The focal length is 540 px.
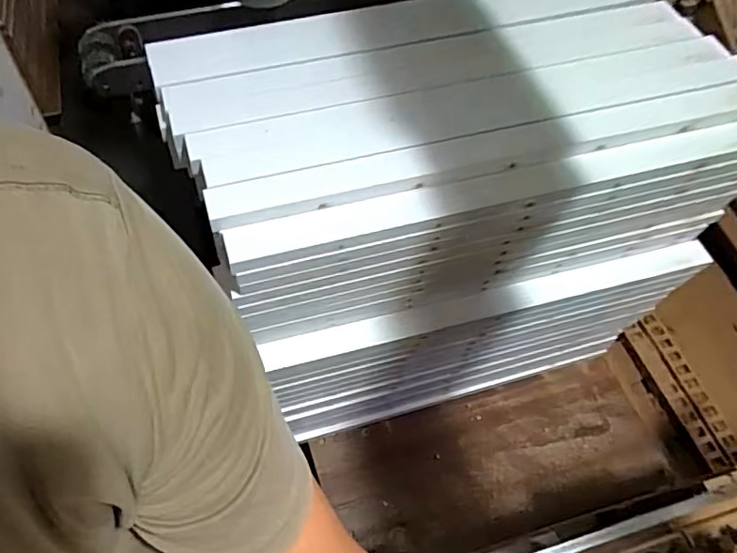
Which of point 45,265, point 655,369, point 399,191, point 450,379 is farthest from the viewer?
point 655,369

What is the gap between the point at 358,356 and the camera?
2.769ft

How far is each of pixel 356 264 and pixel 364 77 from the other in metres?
0.260

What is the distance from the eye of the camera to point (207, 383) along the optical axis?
0.185m

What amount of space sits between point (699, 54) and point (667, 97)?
0.102 metres

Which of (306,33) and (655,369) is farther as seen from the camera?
(655,369)

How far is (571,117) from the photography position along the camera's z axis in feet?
2.463

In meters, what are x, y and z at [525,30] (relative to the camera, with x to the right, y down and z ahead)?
(0.224, -0.357, 0.838)

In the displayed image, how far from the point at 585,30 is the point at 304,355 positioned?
2.067 ft

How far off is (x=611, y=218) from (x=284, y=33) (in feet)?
1.771

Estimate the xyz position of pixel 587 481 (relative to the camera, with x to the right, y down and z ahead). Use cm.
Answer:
(43.4, 41.3, 112.7)

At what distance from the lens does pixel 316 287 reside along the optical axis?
2.369ft

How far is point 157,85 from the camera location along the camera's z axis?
2.377ft

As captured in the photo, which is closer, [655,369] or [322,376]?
[322,376]

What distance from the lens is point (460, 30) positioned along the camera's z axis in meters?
0.820

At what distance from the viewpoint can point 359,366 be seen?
0.881m

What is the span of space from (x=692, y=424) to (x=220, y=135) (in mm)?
1353

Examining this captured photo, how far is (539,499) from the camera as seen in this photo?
1.104 meters

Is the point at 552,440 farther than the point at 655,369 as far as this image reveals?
No

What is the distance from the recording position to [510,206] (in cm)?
70.9

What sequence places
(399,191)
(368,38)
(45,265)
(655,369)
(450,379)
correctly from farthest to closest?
1. (655,369)
2. (450,379)
3. (368,38)
4. (399,191)
5. (45,265)

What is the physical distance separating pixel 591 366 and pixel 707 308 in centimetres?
71.3

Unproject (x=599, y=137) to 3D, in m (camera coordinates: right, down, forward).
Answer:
(0.295, -0.178, 0.749)
